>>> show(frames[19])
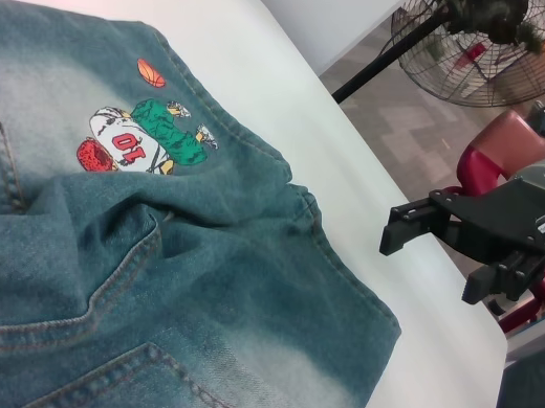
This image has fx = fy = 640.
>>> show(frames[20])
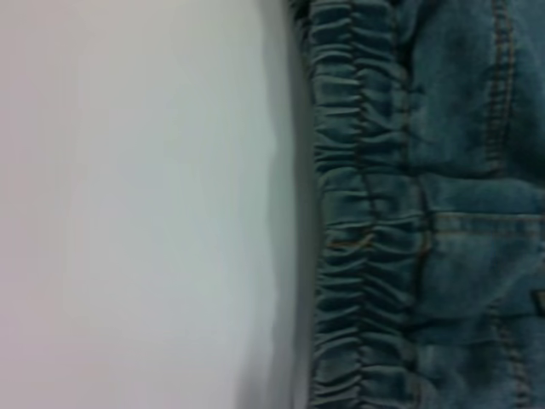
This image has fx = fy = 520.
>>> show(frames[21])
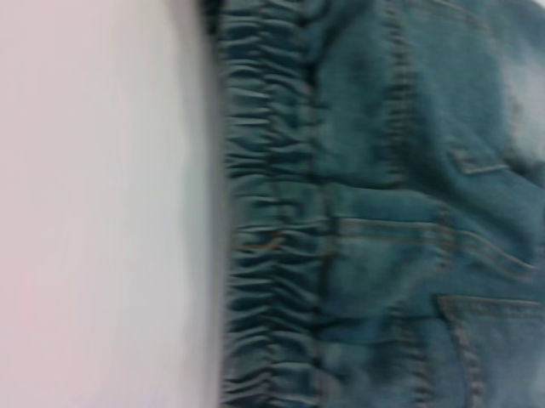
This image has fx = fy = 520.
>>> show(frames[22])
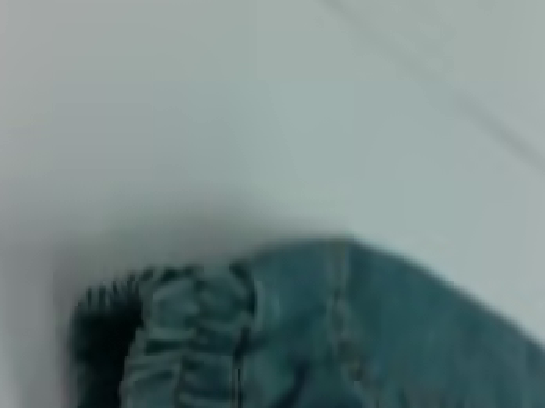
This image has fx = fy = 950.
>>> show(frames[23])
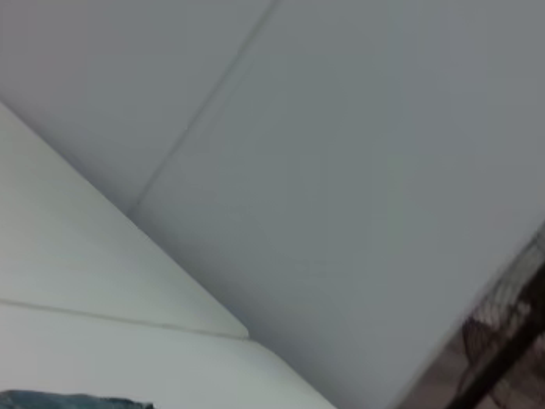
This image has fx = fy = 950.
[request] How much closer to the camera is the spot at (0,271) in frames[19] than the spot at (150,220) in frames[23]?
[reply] 87.2 cm
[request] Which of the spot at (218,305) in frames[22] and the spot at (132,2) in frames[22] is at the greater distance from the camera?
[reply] The spot at (132,2) in frames[22]
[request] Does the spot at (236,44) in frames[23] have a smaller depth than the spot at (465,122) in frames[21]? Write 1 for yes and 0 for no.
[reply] 0
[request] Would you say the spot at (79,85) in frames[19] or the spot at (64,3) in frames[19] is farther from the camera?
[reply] The spot at (64,3) in frames[19]
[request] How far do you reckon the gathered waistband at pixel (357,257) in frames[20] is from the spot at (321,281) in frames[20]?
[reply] 1.8 cm
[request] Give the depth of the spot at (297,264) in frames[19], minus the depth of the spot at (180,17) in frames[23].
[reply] -66.3 cm
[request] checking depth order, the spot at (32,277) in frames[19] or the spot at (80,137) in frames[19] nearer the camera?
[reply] The spot at (32,277) in frames[19]
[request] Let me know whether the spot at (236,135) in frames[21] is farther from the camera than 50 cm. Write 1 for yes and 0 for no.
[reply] 0
